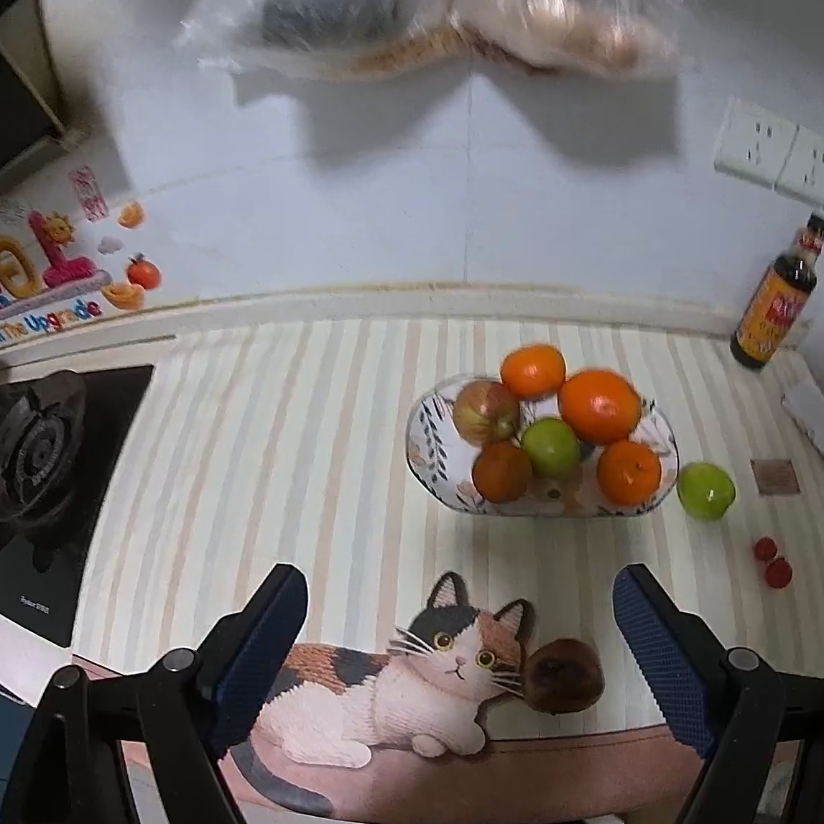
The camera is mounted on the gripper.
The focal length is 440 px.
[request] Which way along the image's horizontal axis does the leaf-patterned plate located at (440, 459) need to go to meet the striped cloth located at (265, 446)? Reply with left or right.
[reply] left
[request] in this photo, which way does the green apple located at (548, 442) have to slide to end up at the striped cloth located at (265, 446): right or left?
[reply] left
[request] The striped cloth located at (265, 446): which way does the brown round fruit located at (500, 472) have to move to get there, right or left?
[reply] left
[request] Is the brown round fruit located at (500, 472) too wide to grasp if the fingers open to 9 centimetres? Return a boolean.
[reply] false
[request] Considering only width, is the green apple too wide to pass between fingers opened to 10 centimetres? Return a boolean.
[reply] false
